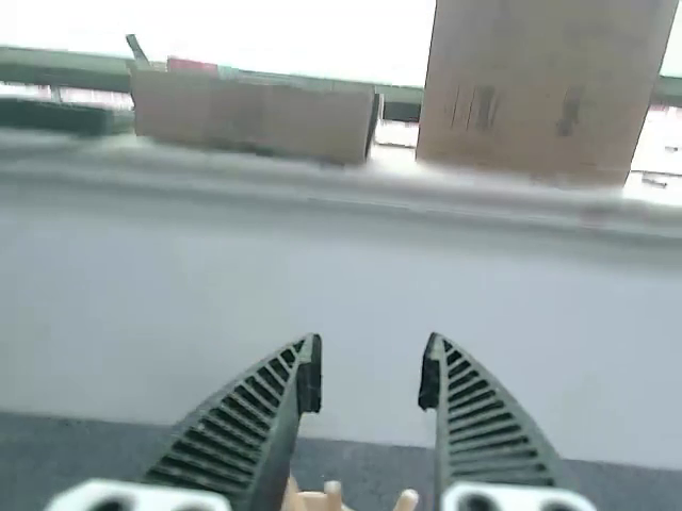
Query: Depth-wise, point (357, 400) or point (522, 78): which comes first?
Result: Point (522, 78).
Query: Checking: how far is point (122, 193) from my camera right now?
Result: ~41.1 centimetres.
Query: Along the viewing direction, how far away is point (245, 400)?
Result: ~10.3 centimetres.
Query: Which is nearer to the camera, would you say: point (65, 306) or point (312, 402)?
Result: Point (312, 402).
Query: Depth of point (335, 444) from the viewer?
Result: ~49.6 centimetres.
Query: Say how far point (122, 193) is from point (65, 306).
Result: ~13.4 centimetres.
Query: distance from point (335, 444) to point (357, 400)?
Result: ~5.8 centimetres.
